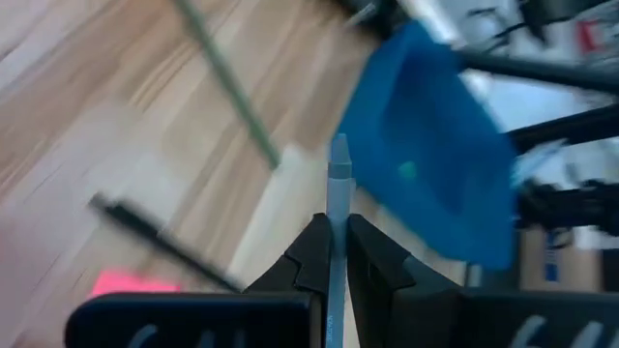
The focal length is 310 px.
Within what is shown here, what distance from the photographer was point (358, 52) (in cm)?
37.2

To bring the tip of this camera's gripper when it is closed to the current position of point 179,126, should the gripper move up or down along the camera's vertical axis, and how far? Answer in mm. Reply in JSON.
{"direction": "up", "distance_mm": 56}

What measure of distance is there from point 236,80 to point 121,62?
0.09 m

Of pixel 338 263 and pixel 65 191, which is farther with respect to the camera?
pixel 65 191

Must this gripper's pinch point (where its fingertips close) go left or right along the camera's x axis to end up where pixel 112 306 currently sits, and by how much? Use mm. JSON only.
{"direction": "left", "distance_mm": 32}

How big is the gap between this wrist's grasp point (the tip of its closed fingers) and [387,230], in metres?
0.25

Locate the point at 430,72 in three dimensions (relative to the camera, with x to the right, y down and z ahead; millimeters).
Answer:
(148, -129, 388)

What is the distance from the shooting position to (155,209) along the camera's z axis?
0.21 m

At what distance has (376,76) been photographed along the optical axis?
0.32 metres

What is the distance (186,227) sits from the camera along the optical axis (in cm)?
21.9

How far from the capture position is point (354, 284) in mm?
84

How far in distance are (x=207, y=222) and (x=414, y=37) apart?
0.958 feet

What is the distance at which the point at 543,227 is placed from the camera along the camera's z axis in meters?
0.64

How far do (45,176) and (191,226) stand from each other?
0.09 m

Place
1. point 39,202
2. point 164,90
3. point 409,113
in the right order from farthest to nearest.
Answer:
point 409,113, point 164,90, point 39,202

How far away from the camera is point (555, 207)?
61.0 centimetres

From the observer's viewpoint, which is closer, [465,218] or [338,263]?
[338,263]

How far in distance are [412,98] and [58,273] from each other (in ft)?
1.28

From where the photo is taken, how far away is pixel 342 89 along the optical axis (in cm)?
34.3

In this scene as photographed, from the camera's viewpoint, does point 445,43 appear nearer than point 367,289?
No

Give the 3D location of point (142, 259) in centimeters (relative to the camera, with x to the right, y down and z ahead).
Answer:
(-10.8, 5.3, 19.9)

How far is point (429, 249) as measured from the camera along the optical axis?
0.39 m

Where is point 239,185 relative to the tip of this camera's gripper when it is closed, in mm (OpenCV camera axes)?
(-67, -13, 140)

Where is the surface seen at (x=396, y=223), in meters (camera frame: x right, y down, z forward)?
(0.097, 0.054, 0.359)

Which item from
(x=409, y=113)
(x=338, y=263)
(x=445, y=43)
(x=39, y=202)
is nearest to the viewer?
(x=338, y=263)

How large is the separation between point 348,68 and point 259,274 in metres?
0.24

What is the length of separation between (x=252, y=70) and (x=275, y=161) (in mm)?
84
